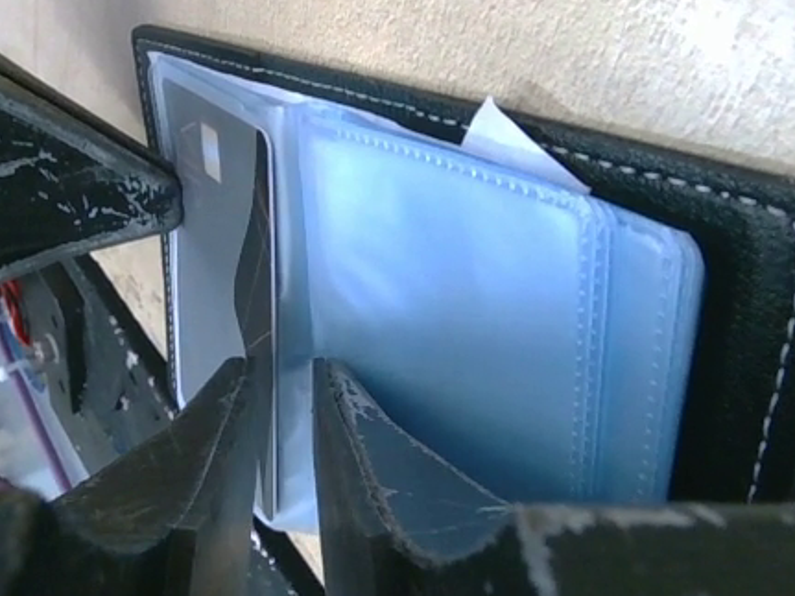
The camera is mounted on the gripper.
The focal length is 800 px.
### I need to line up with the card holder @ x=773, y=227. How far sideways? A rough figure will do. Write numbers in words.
Two inches right

